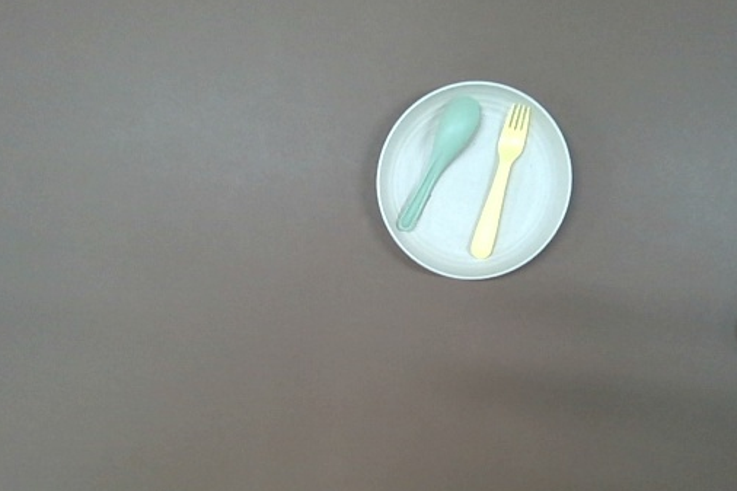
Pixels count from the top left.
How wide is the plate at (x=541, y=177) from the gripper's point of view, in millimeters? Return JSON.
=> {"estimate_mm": 194}
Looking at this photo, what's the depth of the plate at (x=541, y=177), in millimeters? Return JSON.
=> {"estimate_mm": 566}
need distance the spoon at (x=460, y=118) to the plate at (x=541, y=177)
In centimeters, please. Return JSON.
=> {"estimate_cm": 9.9}
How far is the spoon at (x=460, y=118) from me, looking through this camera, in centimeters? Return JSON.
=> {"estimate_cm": 55.5}
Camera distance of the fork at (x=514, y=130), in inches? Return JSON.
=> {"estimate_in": 21.9}
